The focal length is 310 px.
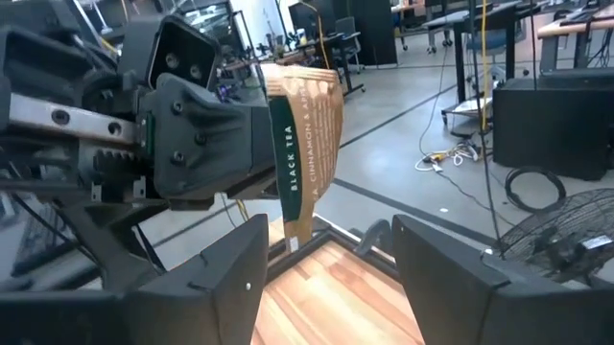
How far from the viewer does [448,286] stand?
2.90 inches

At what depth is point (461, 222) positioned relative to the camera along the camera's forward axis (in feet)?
6.007

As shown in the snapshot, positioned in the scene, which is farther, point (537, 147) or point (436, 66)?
point (436, 66)

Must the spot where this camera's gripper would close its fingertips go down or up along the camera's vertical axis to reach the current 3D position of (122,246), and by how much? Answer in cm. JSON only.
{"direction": "down", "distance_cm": 9.7}

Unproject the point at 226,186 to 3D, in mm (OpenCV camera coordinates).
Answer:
(-39, 6, 156)

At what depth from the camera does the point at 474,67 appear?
2997 millimetres

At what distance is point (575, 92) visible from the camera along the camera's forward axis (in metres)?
1.722

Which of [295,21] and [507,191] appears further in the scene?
[295,21]

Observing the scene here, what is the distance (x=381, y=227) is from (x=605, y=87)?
6.103 ft

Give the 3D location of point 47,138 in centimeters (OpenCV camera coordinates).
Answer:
(-10.2, -1.4, 12.2)

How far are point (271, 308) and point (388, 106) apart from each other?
151.15 inches

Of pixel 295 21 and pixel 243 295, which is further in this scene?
pixel 295 21

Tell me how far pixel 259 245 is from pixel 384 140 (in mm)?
3226

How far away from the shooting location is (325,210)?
7.695ft

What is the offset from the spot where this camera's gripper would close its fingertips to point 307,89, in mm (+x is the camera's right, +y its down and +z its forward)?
(-9, -50, 8)

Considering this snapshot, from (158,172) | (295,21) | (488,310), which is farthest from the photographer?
(295,21)

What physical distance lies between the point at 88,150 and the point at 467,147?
109.95 inches

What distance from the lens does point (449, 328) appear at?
74mm

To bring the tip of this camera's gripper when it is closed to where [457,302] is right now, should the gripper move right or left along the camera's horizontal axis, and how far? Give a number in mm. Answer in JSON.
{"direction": "right", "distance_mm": 24}

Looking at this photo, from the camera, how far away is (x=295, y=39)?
16.510 feet

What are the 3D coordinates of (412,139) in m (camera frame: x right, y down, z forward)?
(1.049, -0.338, 3.020)

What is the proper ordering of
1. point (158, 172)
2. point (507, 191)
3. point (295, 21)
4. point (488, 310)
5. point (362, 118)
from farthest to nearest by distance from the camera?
1. point (295, 21)
2. point (362, 118)
3. point (507, 191)
4. point (158, 172)
5. point (488, 310)

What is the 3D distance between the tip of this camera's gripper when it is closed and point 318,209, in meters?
2.292

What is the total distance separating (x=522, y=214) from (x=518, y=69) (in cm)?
173.4

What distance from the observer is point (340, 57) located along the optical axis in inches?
199.02

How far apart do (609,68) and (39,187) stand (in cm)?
260.3

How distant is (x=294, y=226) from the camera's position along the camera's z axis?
116 millimetres
